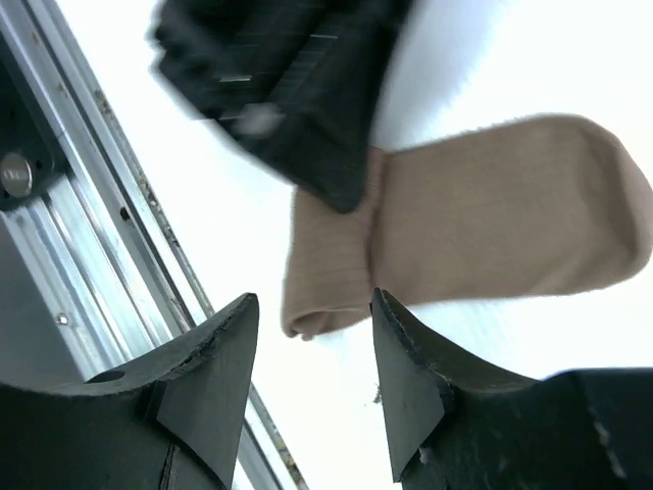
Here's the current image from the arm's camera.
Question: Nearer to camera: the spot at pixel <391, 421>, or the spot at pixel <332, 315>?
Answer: spot at pixel <391, 421>

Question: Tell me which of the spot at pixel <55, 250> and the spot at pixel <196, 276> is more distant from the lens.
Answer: spot at pixel <55, 250>

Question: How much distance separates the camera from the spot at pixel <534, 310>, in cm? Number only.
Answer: 19.0

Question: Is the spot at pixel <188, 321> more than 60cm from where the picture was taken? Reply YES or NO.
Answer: NO

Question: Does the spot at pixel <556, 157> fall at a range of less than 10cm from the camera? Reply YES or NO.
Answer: NO

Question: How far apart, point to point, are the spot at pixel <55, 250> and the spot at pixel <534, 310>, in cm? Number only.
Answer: 32.3

